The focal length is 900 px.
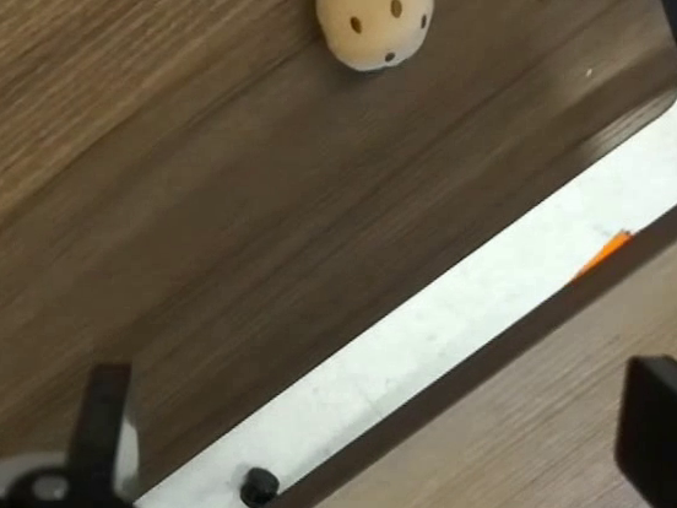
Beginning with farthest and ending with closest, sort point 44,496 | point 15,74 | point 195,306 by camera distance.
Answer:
1. point 195,306
2. point 15,74
3. point 44,496

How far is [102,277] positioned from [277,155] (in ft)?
0.311

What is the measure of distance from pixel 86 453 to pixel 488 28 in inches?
13.09

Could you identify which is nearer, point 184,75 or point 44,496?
point 44,496

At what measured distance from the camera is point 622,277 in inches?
11.93

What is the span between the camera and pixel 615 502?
34.9 cm

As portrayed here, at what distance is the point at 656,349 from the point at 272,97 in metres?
0.181

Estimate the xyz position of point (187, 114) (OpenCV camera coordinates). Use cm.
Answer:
(-6.4, -5.9, 37.6)

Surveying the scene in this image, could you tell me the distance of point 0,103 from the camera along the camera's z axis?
34.5 centimetres

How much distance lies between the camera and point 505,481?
0.320 meters

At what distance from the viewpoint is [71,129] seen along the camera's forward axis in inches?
14.17

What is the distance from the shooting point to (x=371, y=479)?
293 mm

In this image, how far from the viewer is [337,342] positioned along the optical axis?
1.473ft

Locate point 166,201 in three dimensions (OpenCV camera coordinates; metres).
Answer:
(-0.075, -0.023, 0.388)

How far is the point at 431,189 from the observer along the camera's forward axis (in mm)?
434

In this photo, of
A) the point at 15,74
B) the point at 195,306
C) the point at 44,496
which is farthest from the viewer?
the point at 195,306

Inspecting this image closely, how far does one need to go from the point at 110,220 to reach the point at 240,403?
0.388ft

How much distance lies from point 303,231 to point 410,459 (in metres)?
0.150

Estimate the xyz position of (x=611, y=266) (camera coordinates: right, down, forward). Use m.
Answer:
(0.088, 0.005, 0.308)

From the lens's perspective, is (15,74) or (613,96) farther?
(613,96)

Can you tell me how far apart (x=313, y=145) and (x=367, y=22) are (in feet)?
0.200

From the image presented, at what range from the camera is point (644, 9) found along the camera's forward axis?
43.5 cm
